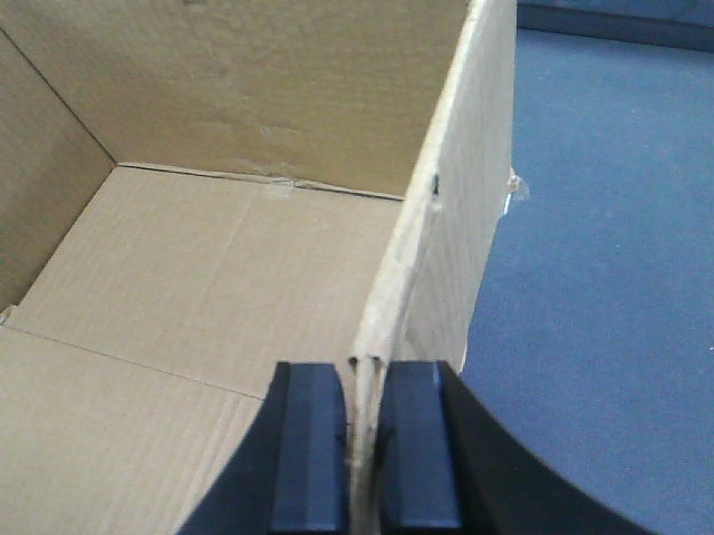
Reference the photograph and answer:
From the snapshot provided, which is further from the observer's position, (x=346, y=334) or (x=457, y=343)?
(x=346, y=334)

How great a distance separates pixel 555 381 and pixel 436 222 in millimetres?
433

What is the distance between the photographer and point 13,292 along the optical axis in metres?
0.373

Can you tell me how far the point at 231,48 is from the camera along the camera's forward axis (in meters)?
0.296

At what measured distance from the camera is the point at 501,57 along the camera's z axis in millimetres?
214

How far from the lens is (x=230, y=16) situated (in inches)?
11.20

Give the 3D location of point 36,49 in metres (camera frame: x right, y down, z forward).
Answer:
(-0.199, -0.125, 0.346)

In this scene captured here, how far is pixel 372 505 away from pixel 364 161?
263mm

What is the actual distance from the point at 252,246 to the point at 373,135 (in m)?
0.109

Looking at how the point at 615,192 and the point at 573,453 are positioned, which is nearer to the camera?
the point at 573,453

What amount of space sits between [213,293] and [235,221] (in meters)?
0.057

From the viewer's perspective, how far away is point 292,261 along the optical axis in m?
0.348

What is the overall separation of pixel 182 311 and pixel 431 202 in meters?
0.251

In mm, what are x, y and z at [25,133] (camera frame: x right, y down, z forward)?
(-219, -77, 368)

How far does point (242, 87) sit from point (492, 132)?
16.1 centimetres

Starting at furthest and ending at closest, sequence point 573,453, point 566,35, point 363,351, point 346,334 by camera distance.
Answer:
point 566,35 > point 573,453 > point 346,334 > point 363,351

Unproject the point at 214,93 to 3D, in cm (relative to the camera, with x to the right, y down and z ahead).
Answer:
(-8.4, -9.4, 33.0)

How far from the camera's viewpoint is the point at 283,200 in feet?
1.252

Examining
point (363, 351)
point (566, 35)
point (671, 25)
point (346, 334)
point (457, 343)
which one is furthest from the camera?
point (566, 35)

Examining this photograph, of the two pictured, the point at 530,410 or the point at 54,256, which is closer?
the point at 54,256

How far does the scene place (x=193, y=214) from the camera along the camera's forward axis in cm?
38.1

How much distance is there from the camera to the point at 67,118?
39.2 cm

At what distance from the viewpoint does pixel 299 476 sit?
0.077m
